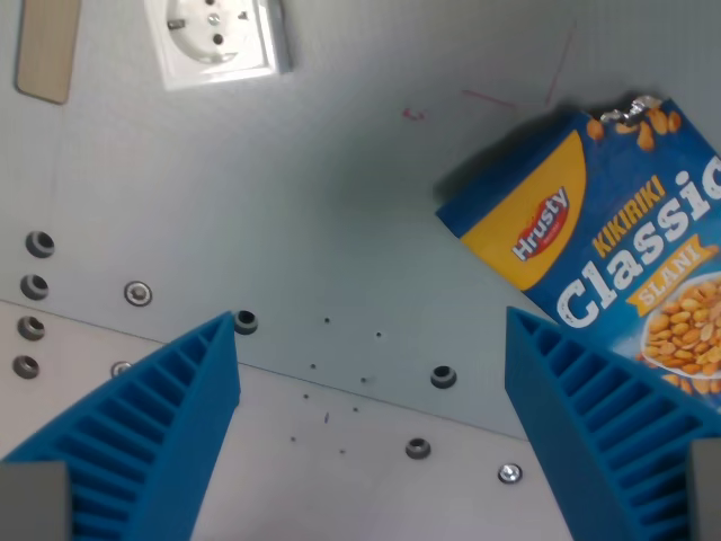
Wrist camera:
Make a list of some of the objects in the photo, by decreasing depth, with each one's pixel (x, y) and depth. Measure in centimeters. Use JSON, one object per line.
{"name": "blue peanut snack bag", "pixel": [611, 225], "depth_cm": 39.0}
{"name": "white power socket", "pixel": [197, 42], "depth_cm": 35.4}

